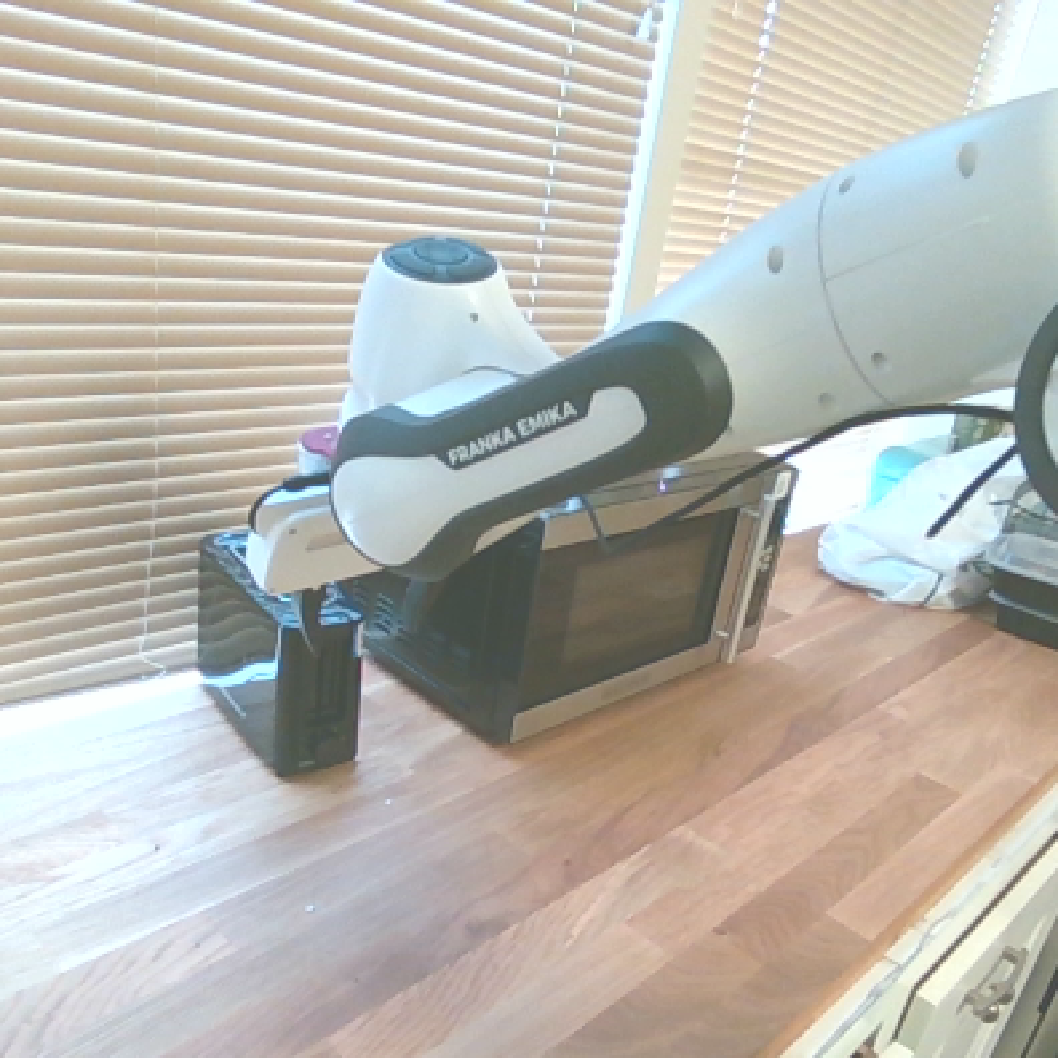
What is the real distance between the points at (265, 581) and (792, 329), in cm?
42.4
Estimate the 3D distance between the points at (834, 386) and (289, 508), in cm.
39.0
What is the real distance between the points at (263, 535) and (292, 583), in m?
0.047
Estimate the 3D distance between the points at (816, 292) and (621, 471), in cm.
11.3
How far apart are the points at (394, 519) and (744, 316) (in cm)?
21.2
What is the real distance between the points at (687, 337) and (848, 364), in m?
0.067
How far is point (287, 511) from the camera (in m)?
0.709
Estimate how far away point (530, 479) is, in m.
0.516
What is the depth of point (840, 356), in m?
0.440
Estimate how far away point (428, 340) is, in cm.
62.5
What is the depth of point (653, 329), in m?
0.461
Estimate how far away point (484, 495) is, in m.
0.535
